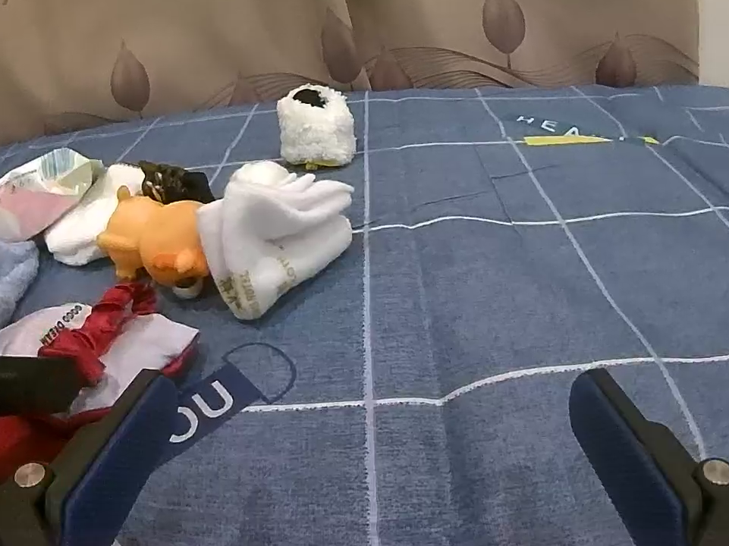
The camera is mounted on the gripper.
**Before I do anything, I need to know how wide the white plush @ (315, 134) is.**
About 57 mm.

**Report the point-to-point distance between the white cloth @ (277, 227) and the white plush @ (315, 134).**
About 150 mm.

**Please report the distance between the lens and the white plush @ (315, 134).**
About 344 mm.

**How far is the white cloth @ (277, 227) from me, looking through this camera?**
About 213 mm.

